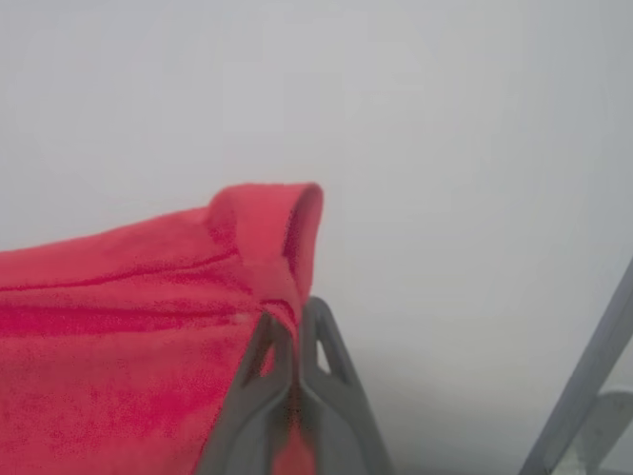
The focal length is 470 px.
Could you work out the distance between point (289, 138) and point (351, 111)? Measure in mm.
Somewhere around 43 millimetres.
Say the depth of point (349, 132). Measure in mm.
Looks like 296 millimetres.
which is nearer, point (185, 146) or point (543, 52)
Point (543, 52) is closer.
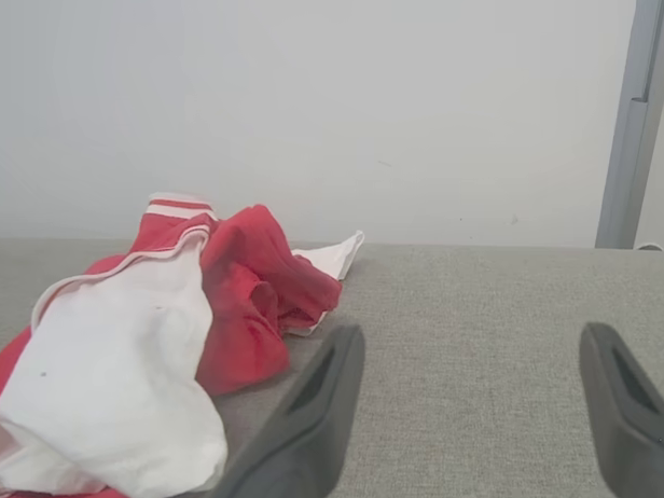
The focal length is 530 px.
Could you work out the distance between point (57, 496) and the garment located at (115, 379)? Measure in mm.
Somewhere around 50 millimetres.
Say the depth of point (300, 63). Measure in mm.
Looks like 584 millimetres.
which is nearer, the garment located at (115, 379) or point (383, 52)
The garment located at (115, 379) is closer.
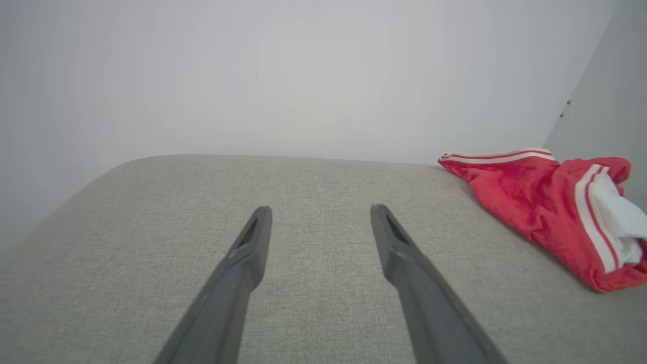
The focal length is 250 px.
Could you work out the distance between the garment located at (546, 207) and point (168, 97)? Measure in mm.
Somewhere around 699 millimetres.
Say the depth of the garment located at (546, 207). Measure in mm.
Looks like 286 millimetres.
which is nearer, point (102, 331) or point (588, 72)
Point (102, 331) is closer.
